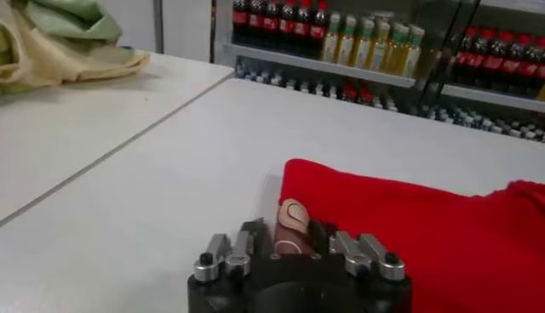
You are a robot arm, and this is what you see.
[INFO] range to the point at (283, 26): 125.1 cm
[INFO] depth reading for the point at (159, 217): 23.1 cm
[INFO] 3D distance between the point at (531, 44) and the point at (333, 196): 144.7 cm
[INFO] the point at (412, 211) camera distance: 26.8 cm
[INFO] the point at (398, 135) vs the point at (333, 196) nearer: The point at (333, 196)
[INFO] the point at (512, 95) z distance from camera: 121.0 cm
